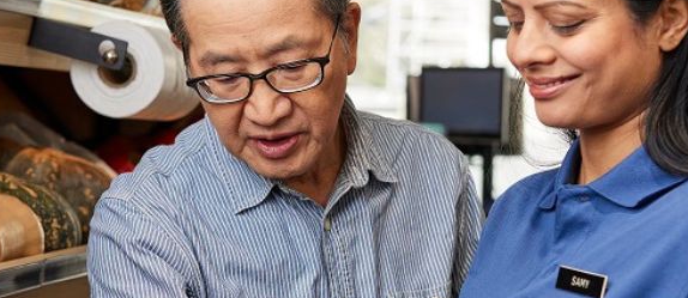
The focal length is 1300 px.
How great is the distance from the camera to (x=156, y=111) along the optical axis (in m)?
2.44

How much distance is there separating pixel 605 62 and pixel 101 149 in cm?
221

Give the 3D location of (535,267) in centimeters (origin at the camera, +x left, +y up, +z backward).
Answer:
(-22, -14, -148)

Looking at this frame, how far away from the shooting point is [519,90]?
5.74 feet

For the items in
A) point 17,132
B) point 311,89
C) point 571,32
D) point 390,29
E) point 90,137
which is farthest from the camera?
point 390,29

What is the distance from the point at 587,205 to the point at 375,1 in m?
5.80

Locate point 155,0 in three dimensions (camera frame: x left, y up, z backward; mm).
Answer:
(463, 364, -3187)

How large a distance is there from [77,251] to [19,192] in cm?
19

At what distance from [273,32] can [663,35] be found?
47 cm

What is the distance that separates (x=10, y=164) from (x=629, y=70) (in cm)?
164

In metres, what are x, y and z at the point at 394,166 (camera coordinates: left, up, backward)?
(-0.07, -0.03, -1.89)

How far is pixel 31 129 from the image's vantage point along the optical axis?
296 cm

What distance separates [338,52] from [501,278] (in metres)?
0.37

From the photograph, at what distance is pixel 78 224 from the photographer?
2.56 metres

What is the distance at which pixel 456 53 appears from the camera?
713 cm

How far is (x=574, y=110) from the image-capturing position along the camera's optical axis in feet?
4.59

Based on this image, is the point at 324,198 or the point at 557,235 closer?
the point at 557,235

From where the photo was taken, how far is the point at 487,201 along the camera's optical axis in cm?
480

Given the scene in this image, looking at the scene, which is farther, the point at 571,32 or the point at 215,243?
the point at 215,243

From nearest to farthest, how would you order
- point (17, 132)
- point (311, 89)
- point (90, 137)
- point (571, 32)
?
point (571, 32) → point (311, 89) → point (17, 132) → point (90, 137)

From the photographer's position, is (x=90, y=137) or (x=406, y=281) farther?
(x=90, y=137)

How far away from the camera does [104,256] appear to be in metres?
1.67

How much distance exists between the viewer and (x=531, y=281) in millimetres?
1450
